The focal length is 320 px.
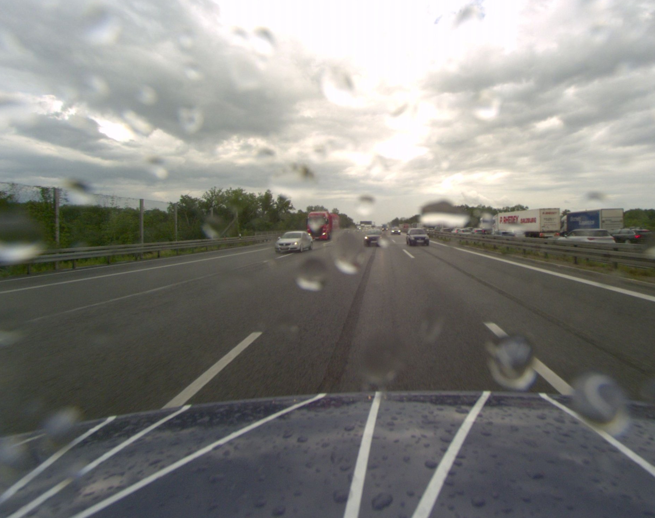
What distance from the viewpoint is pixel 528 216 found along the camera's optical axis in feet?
126

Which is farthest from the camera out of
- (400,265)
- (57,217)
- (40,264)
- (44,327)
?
(57,217)

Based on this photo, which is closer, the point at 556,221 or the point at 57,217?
the point at 57,217

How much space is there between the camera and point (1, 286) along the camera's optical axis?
13.1 metres

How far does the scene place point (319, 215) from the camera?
4205 cm

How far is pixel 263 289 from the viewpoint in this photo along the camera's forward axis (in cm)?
965

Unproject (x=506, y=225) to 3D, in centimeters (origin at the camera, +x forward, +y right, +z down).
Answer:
(4552, 2798, -516)

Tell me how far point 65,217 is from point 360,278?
17964 mm

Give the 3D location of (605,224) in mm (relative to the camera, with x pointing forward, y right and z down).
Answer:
(29644, 29868, -3602)

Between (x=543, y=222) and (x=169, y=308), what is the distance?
1591 inches

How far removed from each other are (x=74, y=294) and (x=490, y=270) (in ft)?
42.2

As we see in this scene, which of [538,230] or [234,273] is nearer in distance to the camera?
[234,273]

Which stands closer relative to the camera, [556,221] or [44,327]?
[44,327]

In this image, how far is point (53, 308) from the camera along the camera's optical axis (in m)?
8.69

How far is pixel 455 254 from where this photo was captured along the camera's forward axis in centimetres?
1713

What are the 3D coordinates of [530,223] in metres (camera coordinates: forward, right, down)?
(37.86, 26.71, -4.54)

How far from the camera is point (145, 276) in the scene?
1393cm

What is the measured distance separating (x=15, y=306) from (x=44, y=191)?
12.7m

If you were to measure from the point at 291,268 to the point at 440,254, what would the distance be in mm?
8230

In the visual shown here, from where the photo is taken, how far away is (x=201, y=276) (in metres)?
12.9

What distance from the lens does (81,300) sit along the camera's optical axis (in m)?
9.42

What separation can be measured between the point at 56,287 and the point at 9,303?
98.4 inches

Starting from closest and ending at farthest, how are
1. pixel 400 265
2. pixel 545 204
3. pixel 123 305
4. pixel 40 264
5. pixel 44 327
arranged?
pixel 44 327 < pixel 123 305 < pixel 400 265 < pixel 40 264 < pixel 545 204
